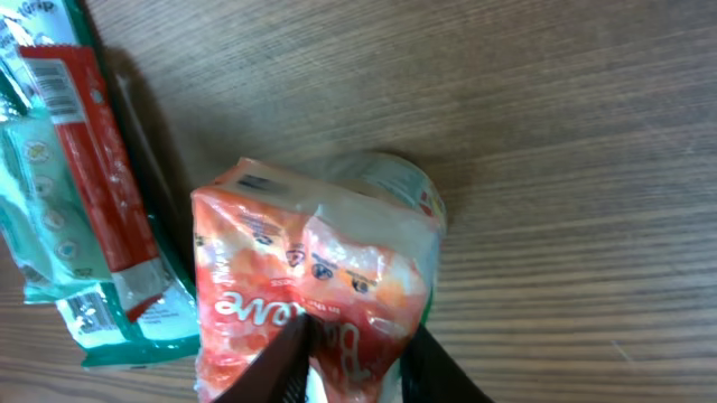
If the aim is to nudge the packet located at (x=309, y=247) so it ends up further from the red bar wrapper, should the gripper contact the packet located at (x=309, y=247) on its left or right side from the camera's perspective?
Left
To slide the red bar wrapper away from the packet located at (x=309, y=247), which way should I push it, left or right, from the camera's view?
Left
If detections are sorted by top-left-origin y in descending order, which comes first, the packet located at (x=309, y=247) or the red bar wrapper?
The packet
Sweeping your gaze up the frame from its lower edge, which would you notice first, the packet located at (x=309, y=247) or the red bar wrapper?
The packet
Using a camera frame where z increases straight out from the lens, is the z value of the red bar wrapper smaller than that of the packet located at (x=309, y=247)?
No
